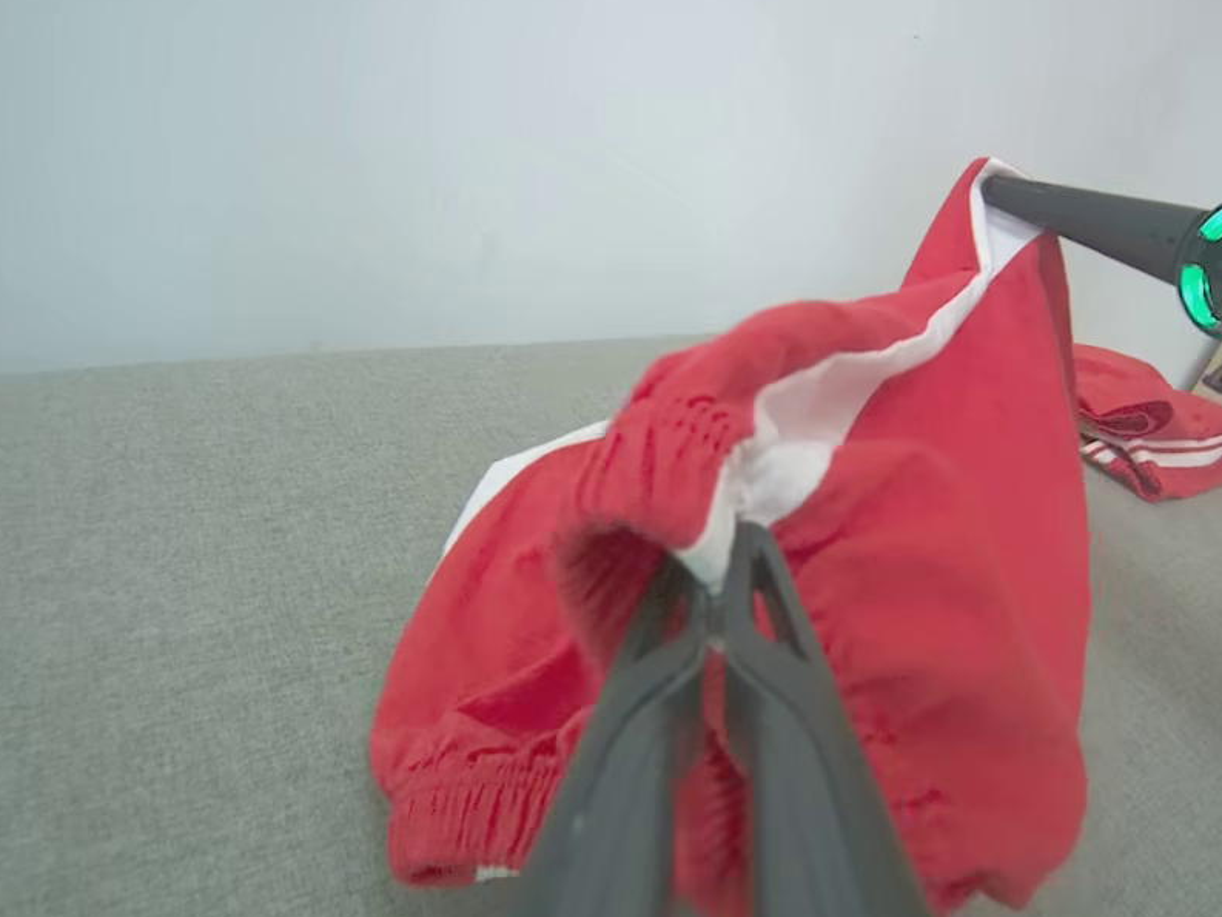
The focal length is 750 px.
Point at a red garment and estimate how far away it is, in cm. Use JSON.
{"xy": [1167, 438], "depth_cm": 45.4}
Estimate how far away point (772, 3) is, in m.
0.555
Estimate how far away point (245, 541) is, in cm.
24.8
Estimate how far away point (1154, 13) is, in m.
0.764
